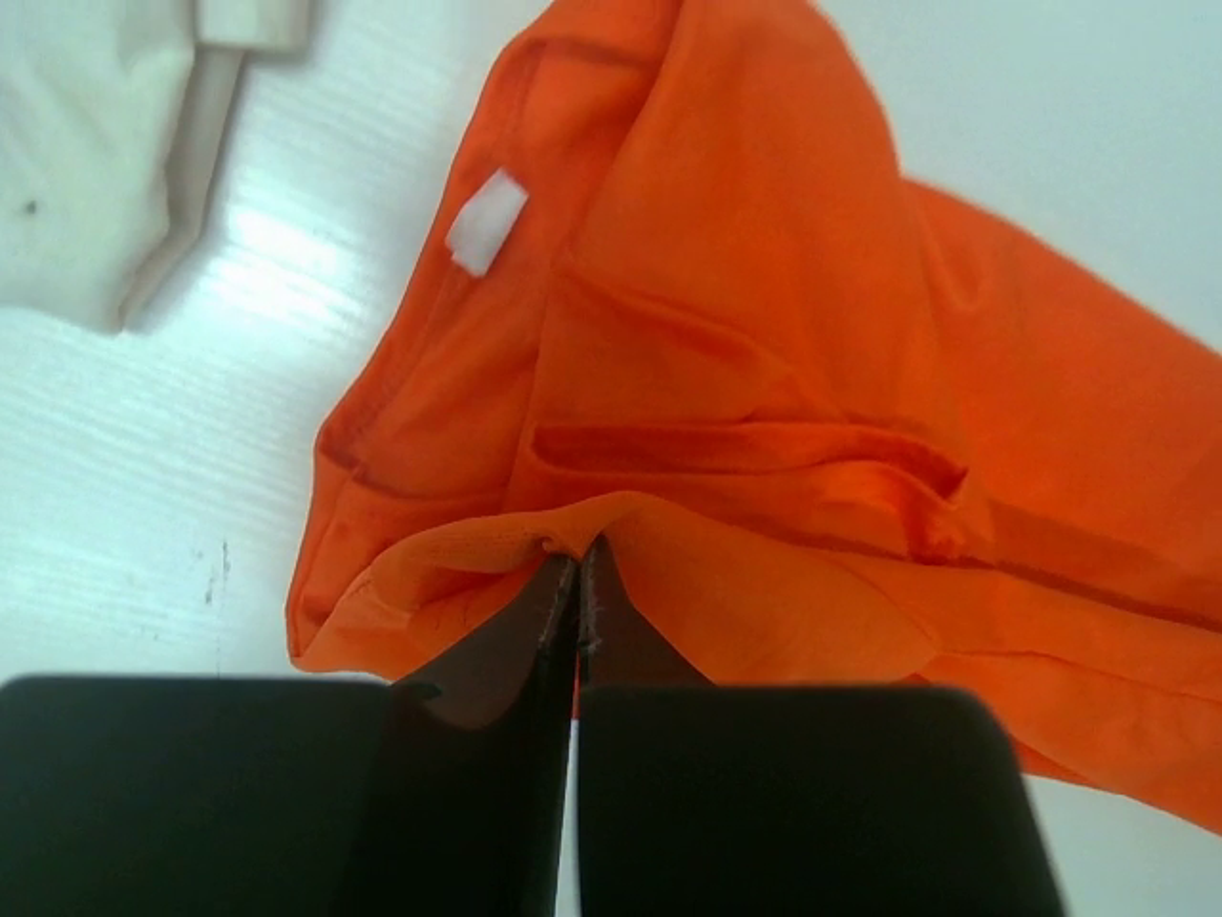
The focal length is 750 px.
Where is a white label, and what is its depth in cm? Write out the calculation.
Location: (487, 220)
Endpoints: (459, 266), (509, 178)
Apparent size = √((509 − 459)² + (266 − 178)²) = 101 px
True size ≈ 2.8 cm
Distance from the camera = focal length × true size / apparent size = 750 × 2.8 / 101 = 20.8 cm
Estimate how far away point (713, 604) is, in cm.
19.2
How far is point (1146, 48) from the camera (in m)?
0.260
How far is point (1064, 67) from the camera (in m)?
0.254
